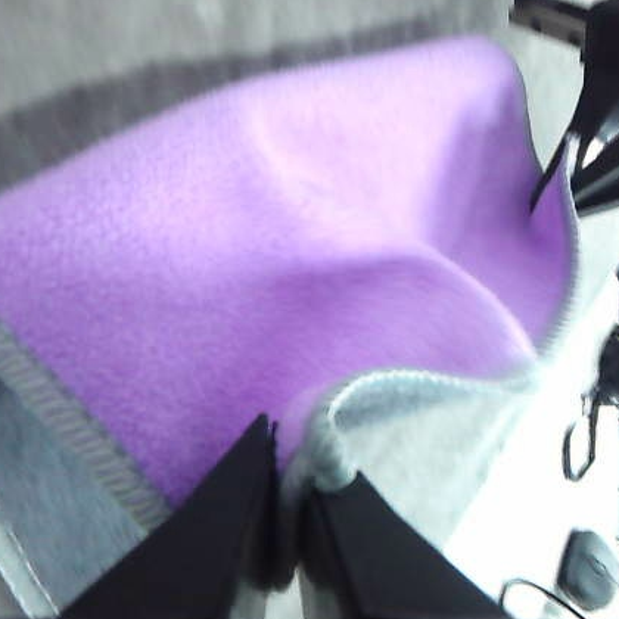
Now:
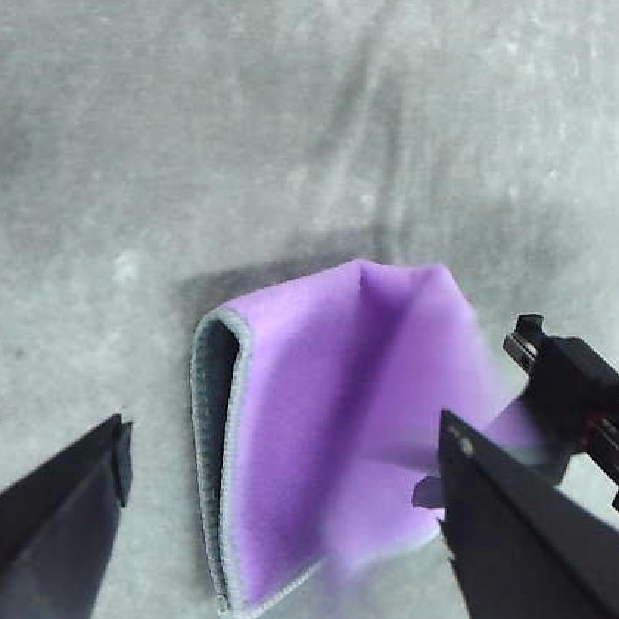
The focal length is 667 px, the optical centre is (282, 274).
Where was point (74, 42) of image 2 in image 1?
out of view
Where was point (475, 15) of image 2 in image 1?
out of view
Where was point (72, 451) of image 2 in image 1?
on the gripper
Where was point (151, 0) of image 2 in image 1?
out of view
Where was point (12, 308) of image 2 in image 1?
out of view
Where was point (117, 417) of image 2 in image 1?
on the gripper
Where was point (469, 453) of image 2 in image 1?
on the gripper
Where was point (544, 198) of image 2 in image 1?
out of view
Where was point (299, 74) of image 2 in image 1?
out of view
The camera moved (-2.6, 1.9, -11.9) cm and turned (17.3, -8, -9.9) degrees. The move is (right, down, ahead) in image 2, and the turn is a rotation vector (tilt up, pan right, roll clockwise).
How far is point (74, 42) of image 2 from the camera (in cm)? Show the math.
Match in image 1: out of view, so can't triangulate
Depth by eye: about 21.1 cm
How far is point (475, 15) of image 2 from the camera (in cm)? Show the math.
Match in image 1: out of view, so can't triangulate
Depth by eye: about 35.3 cm
